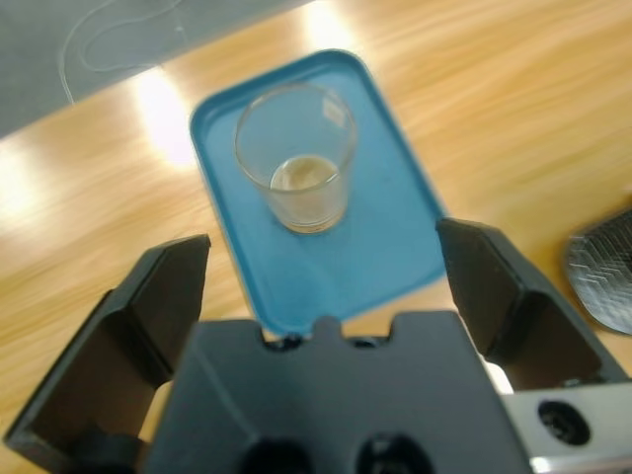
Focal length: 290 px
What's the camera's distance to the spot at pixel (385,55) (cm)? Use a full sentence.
The range from the camera to the spot at pixel (385,55) is 27.5 centimetres.
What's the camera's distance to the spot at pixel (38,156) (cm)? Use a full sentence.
The range from the camera to the spot at pixel (38,156) is 28.2 centimetres.
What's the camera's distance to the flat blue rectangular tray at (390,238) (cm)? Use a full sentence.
The range from the camera to the flat blue rectangular tray at (390,238) is 23.9 centimetres.
